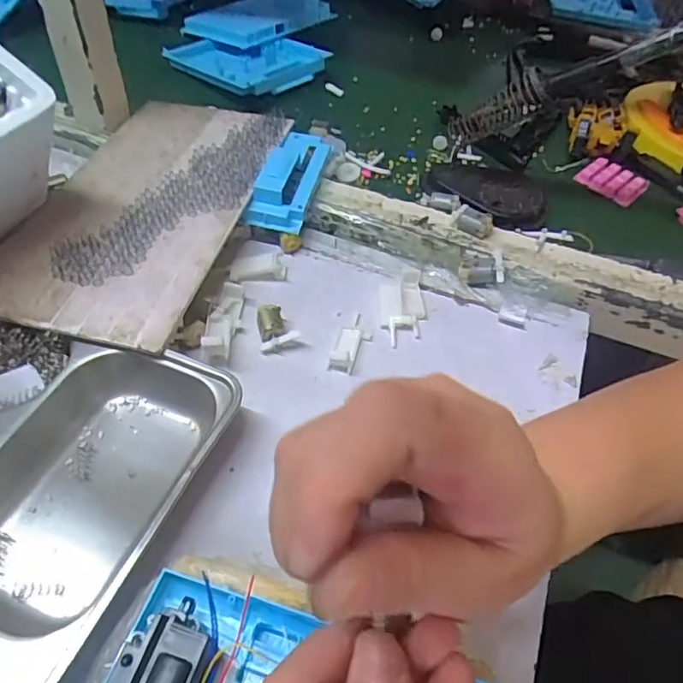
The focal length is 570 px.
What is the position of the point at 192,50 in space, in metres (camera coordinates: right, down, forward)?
(-0.176, -0.344, 0.667)

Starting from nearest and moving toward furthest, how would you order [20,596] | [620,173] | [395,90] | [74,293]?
1. [20,596]
2. [74,293]
3. [620,173]
4. [395,90]

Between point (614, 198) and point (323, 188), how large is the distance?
28.5cm

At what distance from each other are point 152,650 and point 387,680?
0.412 feet

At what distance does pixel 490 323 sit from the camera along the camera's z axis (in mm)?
441

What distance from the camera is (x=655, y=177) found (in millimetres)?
572

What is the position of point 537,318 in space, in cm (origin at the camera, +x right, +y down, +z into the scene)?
(15.4, -1.8, 44.5)

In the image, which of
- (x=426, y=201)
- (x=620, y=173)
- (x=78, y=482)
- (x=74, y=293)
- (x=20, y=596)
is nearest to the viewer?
(x=20, y=596)

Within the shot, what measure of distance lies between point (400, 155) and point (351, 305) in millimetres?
215

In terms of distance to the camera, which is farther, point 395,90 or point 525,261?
point 395,90

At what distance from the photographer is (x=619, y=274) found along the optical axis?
46.6cm

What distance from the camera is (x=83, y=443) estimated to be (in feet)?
1.159

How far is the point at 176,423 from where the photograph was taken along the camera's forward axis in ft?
1.195

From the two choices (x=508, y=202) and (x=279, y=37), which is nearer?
(x=508, y=202)

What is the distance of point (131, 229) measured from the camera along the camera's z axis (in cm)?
41.7

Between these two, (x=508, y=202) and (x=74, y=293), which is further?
(x=508, y=202)

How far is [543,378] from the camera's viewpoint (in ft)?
1.340

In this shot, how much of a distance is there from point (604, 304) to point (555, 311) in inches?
1.73

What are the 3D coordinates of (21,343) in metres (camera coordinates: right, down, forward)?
(-0.204, 0.001, 0.361)

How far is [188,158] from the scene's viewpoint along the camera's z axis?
476 mm

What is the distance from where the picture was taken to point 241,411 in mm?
375

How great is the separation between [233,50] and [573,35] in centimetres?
47.4

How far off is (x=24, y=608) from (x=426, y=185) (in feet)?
1.478
